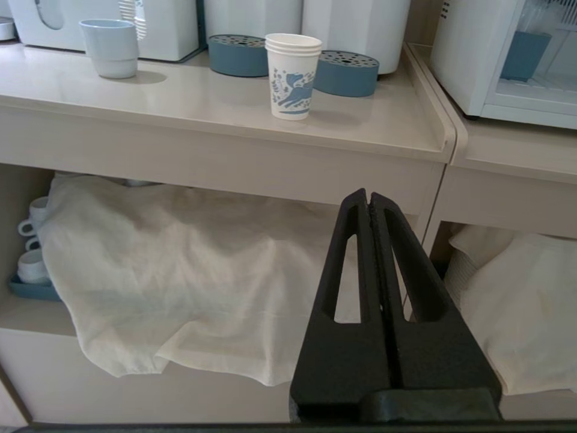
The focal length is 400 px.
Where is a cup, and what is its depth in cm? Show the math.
Location: (293, 76)
Edges: (293, 34), (293, 120)
Span in pixels = 120 - 34 = 86 px
Actual span ~ 11.4 cm
Depth = focal length * actual span / span in pixels = 400 * 11.4 / 86 = 53.0 cm
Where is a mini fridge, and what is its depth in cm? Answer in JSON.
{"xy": [478, 72], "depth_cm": 58.5}
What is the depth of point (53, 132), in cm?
52.9
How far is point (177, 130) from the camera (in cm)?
51.7
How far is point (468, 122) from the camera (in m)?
0.620
